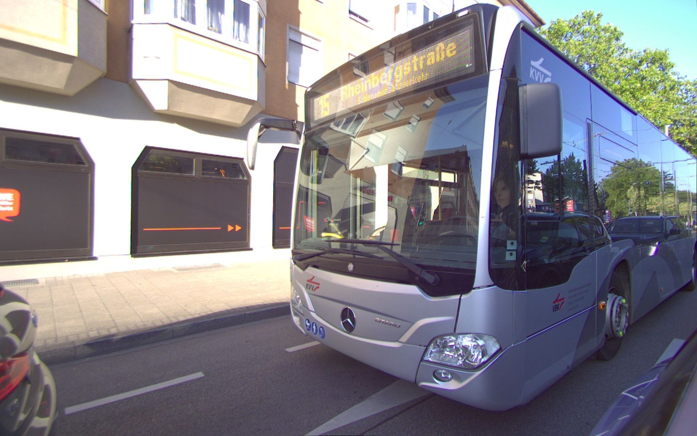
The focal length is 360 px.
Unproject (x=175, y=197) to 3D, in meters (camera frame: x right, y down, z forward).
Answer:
(-4.11, -0.39, 8.79)

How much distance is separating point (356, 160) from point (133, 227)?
687 centimetres

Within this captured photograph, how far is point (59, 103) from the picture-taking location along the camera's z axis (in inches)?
285

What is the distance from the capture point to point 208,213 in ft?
30.6

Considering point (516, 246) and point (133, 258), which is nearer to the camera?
point (516, 246)

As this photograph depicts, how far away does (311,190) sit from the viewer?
4.18m

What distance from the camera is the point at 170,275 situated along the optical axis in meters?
7.61

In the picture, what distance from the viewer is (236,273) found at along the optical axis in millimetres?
7987

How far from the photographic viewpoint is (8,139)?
7216mm

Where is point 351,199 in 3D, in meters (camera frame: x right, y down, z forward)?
(0.10, -0.18, 4.73)

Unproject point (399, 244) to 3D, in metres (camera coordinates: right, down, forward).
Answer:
(0.46, 0.24, 2.98)

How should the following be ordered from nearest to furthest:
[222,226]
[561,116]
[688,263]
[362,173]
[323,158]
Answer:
[561,116]
[323,158]
[362,173]
[688,263]
[222,226]

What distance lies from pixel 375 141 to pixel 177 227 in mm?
7064

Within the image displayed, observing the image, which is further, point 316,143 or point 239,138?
point 239,138

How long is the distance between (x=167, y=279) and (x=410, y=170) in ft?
18.7

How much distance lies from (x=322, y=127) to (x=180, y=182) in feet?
20.8

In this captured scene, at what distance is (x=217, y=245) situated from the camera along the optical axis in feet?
31.1

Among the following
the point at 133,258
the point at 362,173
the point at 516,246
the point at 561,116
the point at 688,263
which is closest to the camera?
the point at 561,116

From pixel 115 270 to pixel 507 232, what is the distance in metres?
8.28

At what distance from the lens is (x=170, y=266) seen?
28.0 ft

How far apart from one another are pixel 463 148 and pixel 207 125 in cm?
807

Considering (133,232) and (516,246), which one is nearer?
(516,246)

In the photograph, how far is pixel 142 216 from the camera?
8317 mm
